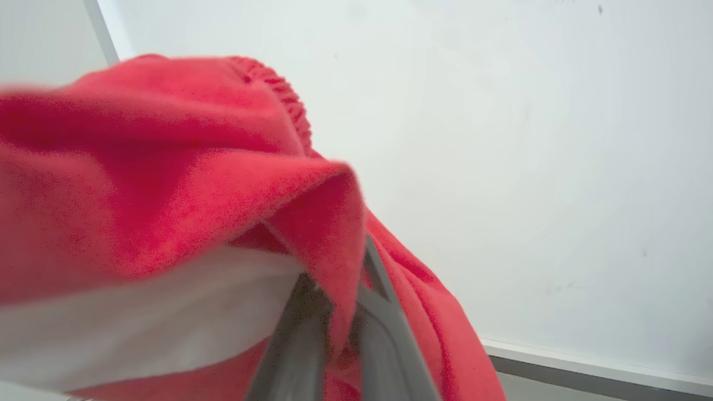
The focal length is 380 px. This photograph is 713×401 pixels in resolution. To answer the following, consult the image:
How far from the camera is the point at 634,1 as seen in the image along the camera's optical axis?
409mm

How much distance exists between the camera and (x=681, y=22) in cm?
39.4

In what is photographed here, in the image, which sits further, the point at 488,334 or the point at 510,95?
the point at 488,334

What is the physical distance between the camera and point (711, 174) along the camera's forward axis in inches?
16.59

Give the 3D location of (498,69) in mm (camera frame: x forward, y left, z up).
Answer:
(508, -185, 172)

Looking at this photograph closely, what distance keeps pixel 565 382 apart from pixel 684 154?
0.395 metres

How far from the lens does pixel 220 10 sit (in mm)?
717

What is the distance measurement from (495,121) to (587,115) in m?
0.111

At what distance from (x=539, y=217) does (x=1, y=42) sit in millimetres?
917

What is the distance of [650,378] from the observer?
1.735 feet

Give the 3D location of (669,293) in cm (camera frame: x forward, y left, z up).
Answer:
(48.4, -41.7, -12.4)

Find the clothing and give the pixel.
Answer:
(155, 179)

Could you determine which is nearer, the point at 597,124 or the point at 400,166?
the point at 597,124

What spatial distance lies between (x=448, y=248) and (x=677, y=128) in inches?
13.62

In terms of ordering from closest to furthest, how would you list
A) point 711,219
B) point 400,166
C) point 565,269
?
point 711,219, point 565,269, point 400,166

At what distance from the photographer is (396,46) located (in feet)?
1.867

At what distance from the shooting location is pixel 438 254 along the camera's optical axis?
26.28 inches

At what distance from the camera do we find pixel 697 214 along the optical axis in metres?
0.441
